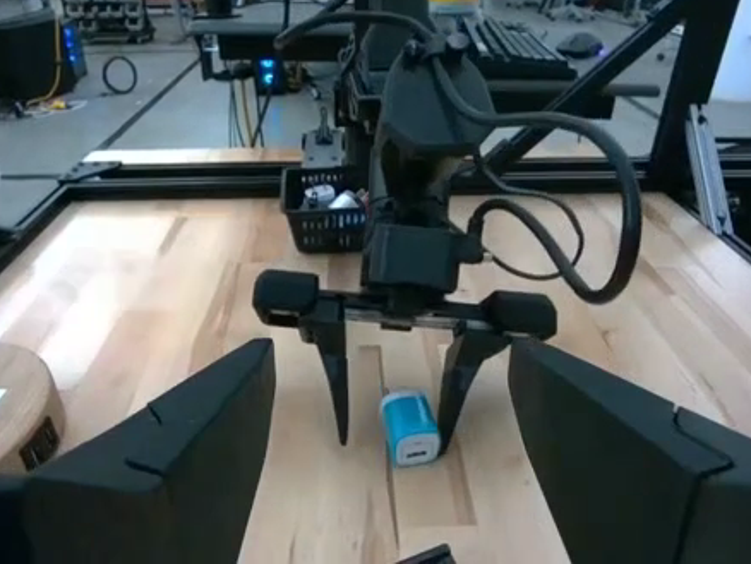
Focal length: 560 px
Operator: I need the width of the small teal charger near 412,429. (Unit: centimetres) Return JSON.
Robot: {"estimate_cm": 2.9}
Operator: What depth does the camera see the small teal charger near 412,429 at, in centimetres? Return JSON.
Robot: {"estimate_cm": 31.9}
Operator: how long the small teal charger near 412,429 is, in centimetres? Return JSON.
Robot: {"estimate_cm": 4.2}
